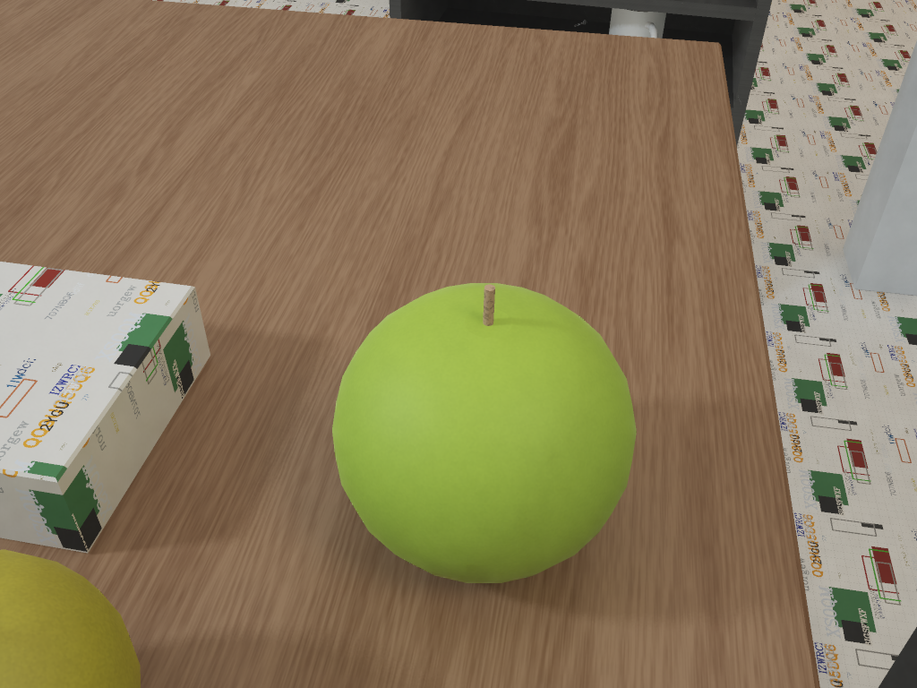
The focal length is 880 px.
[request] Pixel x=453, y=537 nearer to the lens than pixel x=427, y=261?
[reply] yep
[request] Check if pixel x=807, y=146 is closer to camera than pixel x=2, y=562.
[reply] nope
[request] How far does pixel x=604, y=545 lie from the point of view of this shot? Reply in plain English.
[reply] Depth: 24.5 centimeters.
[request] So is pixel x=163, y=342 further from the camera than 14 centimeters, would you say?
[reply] yep
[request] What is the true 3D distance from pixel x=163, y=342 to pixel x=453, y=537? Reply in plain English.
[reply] ~12.1 centimeters
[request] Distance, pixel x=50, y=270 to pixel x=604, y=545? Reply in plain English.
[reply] Approximately 19.7 centimeters.
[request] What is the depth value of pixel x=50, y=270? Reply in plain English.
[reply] It's 28.8 centimeters away.
